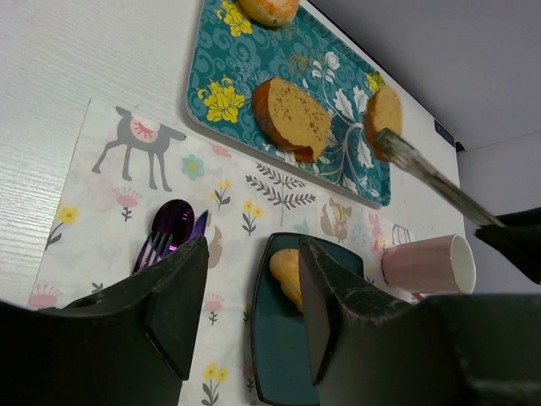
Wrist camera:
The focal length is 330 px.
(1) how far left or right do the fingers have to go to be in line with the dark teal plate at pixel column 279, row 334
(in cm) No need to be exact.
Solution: 2 to the right
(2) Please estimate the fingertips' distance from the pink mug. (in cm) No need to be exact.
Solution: 39
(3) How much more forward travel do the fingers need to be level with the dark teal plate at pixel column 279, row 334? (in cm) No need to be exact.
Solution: 3
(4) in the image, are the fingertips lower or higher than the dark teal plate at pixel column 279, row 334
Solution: higher
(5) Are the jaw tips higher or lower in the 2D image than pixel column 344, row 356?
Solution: higher
